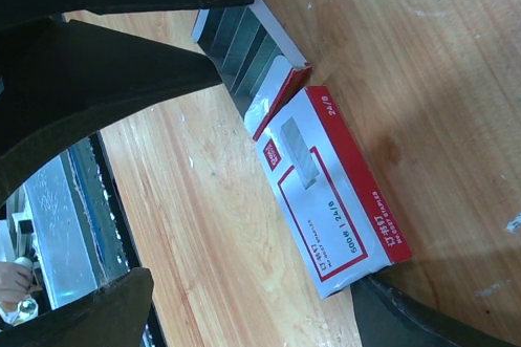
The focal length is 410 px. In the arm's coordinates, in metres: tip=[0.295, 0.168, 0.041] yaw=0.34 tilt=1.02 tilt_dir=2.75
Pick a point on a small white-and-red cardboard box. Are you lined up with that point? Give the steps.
Small white-and-red cardboard box: pixel (346, 231)
Going straight down, the gripper lands at: (316, 259)
Error right in the image: about 0.025 m
Error up in the image: about 0.021 m
Image right, in the arm's axes = (cos(yaw), sin(yaw)) = (cos(0.34), sin(0.34)) = (0.943, 0.333)
Image up, in the arm's axes = (-sin(yaw), cos(yaw)) = (-0.333, 0.943)
Move = error right * image right + error up * image up = 0.025 * (0.943, 0.333) + 0.021 * (-0.333, 0.943) = (0.017, 0.028) m
New position = tip + move = (0.295, 0.168) + (0.017, 0.028) = (0.312, 0.196) m
Length of the move = sqrt(0.017^2 + 0.028^2) = 0.033 m
Lined up (within 0.02 m)? 0.033 >= 0.02, so no
